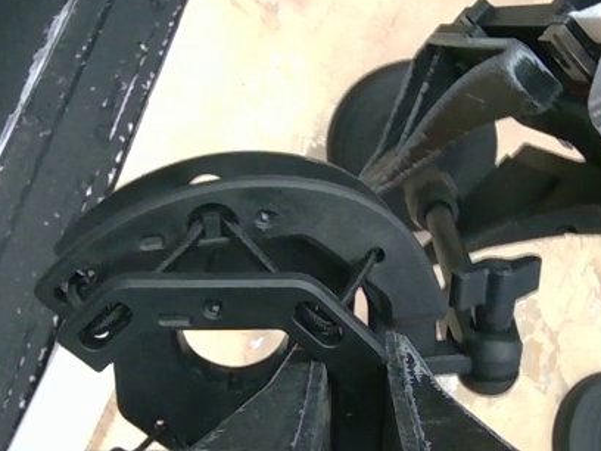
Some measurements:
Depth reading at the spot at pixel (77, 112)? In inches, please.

16 inches.

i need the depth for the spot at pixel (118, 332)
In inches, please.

5 inches.

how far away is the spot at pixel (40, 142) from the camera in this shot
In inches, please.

16 inches.

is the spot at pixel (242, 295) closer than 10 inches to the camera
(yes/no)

Yes.

